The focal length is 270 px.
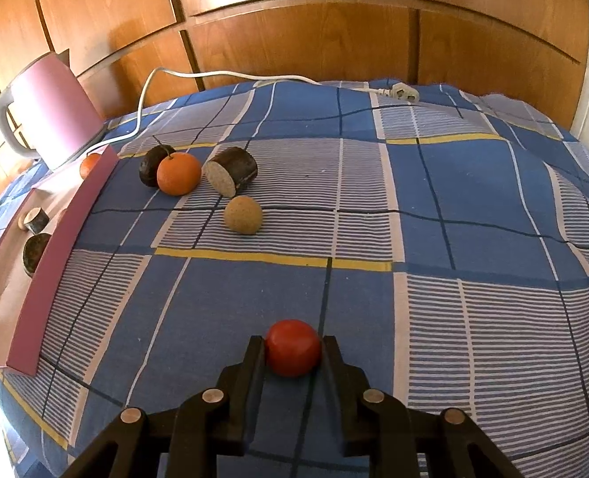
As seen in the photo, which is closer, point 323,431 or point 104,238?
point 323,431

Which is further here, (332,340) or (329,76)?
(329,76)

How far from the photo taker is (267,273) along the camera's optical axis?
157mm

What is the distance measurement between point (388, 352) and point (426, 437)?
6.2cm

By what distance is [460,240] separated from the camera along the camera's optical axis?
158mm

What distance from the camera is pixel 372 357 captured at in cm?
11.5

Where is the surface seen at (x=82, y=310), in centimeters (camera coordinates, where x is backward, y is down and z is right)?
(-15.0, 4.7, -15.6)

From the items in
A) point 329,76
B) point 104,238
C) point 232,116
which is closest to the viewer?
point 104,238

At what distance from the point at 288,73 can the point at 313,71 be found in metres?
0.044

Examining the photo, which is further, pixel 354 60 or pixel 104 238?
pixel 354 60

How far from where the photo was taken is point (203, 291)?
0.503 ft

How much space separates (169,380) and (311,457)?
80 mm

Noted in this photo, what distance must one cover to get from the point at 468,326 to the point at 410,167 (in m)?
0.145

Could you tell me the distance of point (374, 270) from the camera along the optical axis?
5.92 inches

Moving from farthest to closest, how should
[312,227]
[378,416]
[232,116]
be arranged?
1. [232,116]
2. [312,227]
3. [378,416]

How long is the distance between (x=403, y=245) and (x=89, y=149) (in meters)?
0.491

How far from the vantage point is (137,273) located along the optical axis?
17.0 cm

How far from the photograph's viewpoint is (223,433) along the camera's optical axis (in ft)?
0.191

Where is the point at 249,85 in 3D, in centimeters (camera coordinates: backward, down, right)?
(-38.3, -24.9, -7.0)

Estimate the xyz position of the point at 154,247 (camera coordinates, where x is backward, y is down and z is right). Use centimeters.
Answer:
(-18.5, 0.4, -10.4)

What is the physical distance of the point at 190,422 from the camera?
0.188ft

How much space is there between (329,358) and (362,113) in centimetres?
25.8

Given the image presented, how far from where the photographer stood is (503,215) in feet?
0.558
